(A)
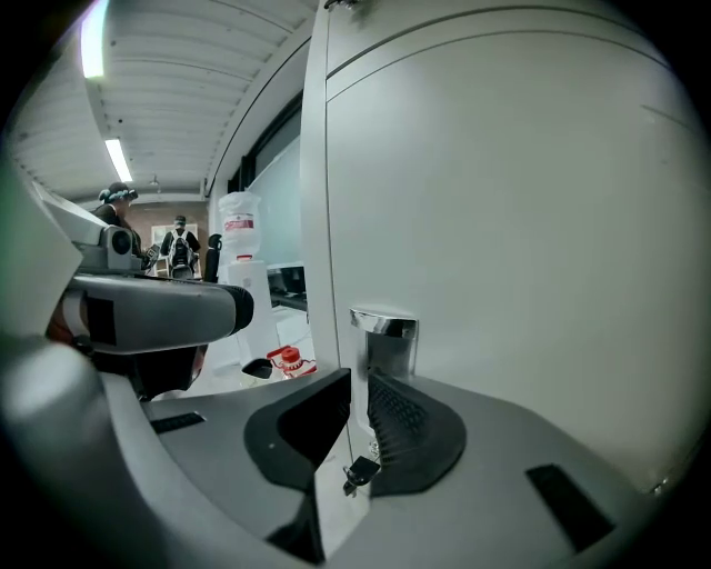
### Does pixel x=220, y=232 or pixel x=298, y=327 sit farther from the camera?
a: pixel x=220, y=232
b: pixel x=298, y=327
a

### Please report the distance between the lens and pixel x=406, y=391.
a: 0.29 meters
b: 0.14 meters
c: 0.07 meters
c

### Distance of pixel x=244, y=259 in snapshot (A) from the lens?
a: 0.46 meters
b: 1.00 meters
b

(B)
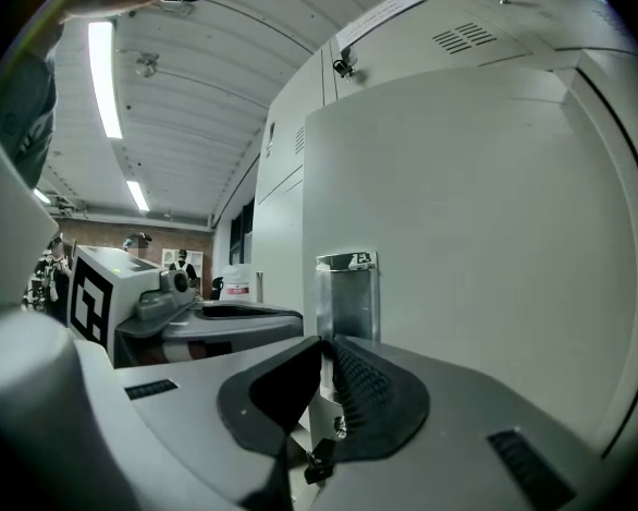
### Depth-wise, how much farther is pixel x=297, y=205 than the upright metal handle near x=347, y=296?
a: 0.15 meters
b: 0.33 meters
a

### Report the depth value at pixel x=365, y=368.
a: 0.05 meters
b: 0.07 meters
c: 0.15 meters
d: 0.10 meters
b

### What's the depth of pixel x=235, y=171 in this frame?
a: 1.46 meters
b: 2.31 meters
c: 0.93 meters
b

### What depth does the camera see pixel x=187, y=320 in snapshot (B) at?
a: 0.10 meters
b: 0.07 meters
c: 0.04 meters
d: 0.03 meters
a

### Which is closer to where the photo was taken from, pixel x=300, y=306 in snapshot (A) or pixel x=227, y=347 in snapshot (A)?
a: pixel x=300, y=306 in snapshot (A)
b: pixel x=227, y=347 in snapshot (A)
b

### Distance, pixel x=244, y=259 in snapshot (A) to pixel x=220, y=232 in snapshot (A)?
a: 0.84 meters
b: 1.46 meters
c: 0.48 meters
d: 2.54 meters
d

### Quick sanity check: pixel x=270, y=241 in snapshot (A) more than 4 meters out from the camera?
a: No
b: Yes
a

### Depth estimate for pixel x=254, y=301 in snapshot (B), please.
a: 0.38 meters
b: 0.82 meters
a

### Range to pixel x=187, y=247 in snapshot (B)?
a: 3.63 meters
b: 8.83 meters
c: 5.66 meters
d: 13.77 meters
a

